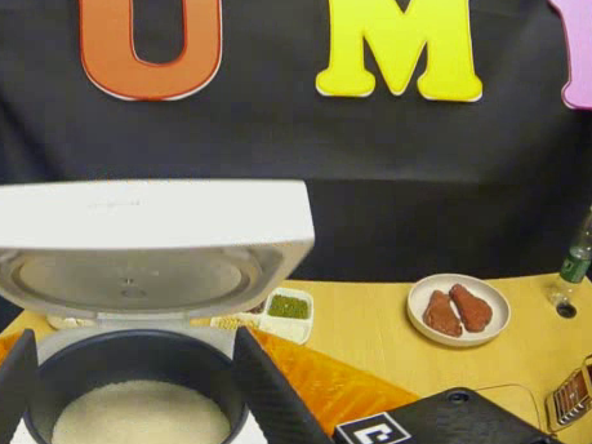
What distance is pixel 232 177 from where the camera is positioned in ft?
2.45

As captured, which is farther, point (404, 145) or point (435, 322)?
point (404, 145)

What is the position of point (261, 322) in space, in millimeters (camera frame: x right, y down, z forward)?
(-43, 167, 597)

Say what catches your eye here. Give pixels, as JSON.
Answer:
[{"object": "open rice cooker", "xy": [137, 412]}]

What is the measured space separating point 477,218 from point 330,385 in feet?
2.63

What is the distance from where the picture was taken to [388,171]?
0.77m

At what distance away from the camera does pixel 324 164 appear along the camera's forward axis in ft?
2.48

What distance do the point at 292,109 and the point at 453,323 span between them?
49.5 centimetres

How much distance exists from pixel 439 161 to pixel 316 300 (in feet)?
1.21

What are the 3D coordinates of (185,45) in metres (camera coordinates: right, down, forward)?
(-0.179, -0.349, 0.641)

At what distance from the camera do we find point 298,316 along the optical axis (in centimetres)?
62.2

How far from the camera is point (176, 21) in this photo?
2.034 ft

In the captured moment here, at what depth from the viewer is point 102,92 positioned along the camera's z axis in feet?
2.13

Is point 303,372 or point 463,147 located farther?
point 463,147

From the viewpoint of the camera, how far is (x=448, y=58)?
69.0 centimetres

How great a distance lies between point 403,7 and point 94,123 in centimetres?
63.2

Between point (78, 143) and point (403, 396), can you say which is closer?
point (403, 396)

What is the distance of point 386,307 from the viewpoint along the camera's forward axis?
670 millimetres
